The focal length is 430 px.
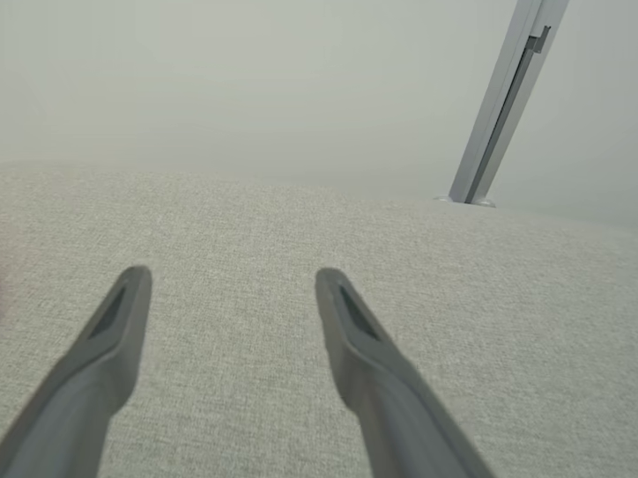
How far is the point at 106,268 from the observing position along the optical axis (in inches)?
10.26

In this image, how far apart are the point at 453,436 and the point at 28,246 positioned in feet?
0.980

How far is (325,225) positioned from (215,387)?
182 millimetres

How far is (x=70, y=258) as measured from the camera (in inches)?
10.39

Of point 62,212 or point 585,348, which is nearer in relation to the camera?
point 585,348

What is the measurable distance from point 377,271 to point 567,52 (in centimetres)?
53.6

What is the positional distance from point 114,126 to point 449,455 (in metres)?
0.756

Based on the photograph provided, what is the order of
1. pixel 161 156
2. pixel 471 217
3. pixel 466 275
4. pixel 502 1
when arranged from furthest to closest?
pixel 161 156 → pixel 502 1 → pixel 471 217 → pixel 466 275

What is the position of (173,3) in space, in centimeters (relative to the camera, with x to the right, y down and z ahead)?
(-20.6, -33.7, 59.8)

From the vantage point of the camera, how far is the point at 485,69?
65.3cm

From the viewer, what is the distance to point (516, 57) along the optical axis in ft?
2.123

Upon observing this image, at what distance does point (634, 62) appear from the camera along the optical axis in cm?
65.4

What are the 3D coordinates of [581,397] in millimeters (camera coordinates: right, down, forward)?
(130, 80, 234)

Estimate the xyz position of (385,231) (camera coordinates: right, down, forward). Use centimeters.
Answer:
(5.1, -0.5, 35.6)

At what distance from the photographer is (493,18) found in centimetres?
62.0

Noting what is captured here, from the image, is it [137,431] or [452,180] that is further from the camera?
[452,180]

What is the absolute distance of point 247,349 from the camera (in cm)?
22.3

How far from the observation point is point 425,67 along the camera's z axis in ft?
2.130

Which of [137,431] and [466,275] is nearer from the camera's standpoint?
[137,431]

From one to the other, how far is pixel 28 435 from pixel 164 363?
0.156m

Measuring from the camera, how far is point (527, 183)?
2.464ft

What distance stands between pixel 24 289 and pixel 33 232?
69mm

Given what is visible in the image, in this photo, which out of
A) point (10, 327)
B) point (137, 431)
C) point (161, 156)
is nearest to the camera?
point (137, 431)
